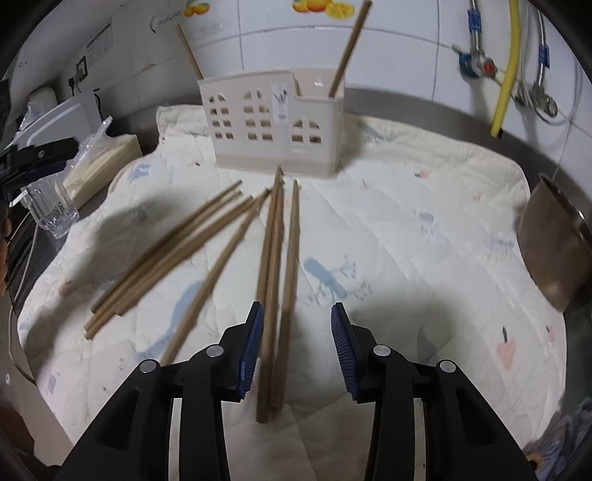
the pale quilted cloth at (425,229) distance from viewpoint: 216 mm
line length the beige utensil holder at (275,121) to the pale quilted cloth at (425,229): 211 mm
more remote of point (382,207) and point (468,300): Point (382,207)
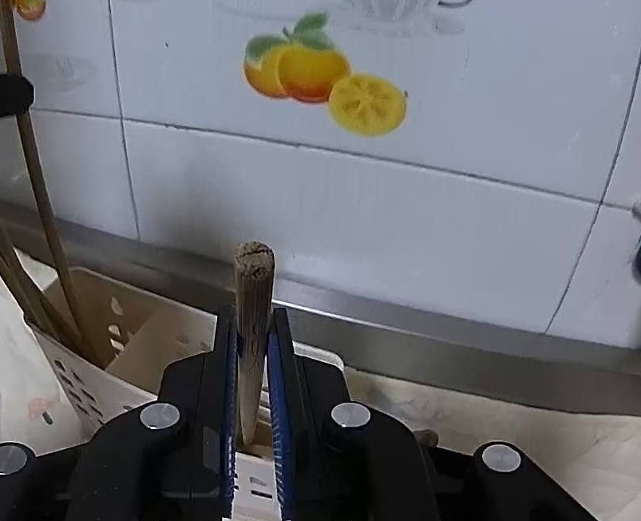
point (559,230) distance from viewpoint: 287 mm
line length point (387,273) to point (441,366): 79 mm
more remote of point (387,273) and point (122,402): Point (387,273)
